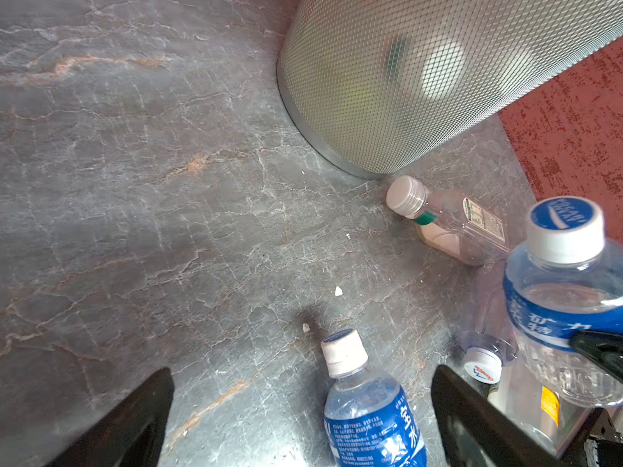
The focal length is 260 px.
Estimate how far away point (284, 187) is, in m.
0.263
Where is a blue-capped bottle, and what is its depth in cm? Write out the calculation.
Location: (371, 425)
Edges: (325, 418), (404, 391)
Span in the image = sqrt((404 - 325)^2 + (418 - 391)^2) = 83 px
True span ≈ 5.7 cm
Distance = focal length * true span / span in the image = 260 * 5.7 / 83 = 17.9 cm
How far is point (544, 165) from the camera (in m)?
0.621
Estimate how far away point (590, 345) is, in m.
0.150
